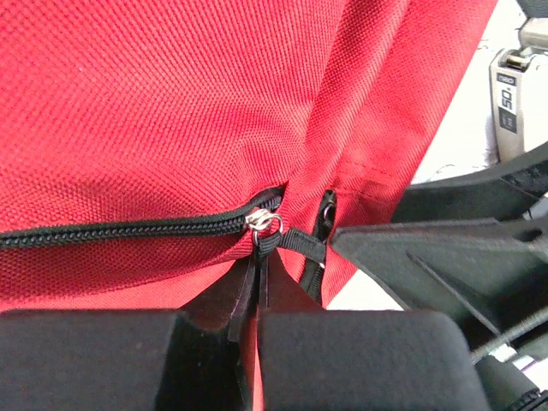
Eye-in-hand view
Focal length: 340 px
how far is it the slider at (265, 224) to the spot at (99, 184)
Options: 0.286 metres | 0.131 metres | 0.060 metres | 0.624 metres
0.060 metres
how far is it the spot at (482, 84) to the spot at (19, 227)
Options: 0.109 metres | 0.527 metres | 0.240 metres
0.240 metres
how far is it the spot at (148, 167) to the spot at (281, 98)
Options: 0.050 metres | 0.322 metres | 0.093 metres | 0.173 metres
0.050 metres
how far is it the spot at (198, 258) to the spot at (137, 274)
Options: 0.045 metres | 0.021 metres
0.021 metres
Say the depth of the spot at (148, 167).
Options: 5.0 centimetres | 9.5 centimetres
9.5 centimetres
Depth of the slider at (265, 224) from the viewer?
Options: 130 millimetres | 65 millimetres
130 millimetres
